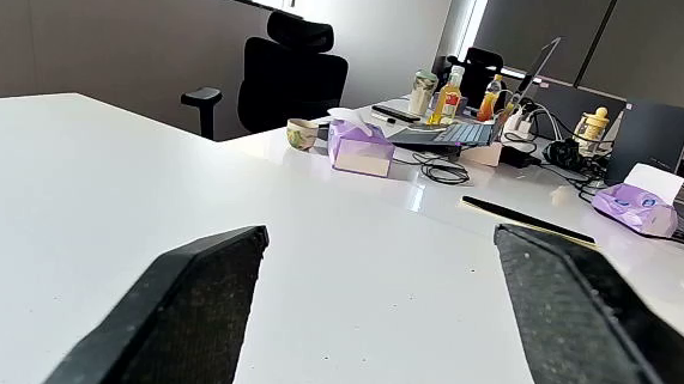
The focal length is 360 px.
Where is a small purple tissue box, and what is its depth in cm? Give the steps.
Position in the image: (357, 152)
Endpoints: (328, 143), (393, 153)
Apparent size = √((393 − 328)² + (153 − 143)²) = 66 px
True size ≈ 10.9 cm
Distance = focal length × true size / apparent size = 360 × 10.9 / 66 = 59.5 cm
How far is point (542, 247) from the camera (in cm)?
7.6
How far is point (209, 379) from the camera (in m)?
0.07
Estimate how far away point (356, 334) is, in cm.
27.6
